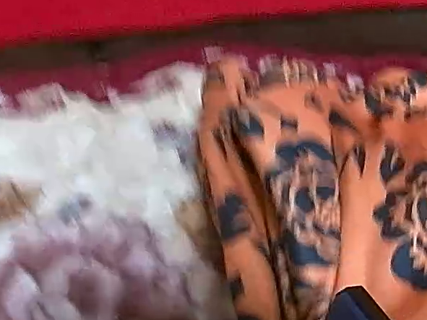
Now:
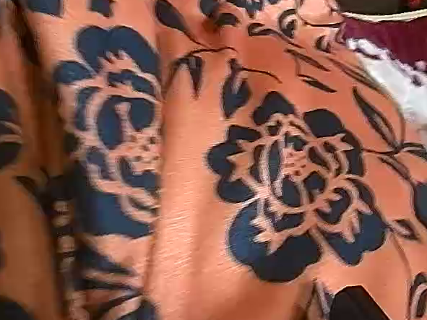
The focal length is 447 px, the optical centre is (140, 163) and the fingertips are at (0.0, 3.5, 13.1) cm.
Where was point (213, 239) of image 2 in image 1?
[380, 265]
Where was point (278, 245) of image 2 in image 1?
out of view
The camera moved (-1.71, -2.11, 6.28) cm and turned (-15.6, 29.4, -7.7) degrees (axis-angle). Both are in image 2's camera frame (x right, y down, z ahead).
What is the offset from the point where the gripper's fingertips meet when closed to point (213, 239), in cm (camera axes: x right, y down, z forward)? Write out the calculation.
Match in image 1: (380, 265)
Lens distortion: too large to triangulate
Depth by eye ≈ 11.3 cm
Right of the camera = (x - centre x) × depth / focal length = (213 - 140) × 11.3 / 447 = 1.8 cm
Down from the camera = (y - centre y) × depth / focal length = (239 - 163) × 11.3 / 447 = 1.9 cm
From the fingertips = (right, down, depth) - fingertips = (1.8, 1.9, 11.3) - (0.0, 3.5, 13.1) = (1.8, -1.6, -1.8) cm
Would closing now pinch that exact spot? no
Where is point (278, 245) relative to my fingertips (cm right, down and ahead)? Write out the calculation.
Match in image 1: out of view, so can't triangulate
Depth by eye ≈ 11.9 cm
Right of the camera ≈ 3.9 cm
Down from the camera ≈ 2.3 cm
From the fingertips = (right, down, depth) - fingertips = (3.9, 2.3, 11.9) - (0.0, 3.5, 13.1) = (3.9, -1.2, -1.2) cm
Would closing now pinch that exact spot? maybe
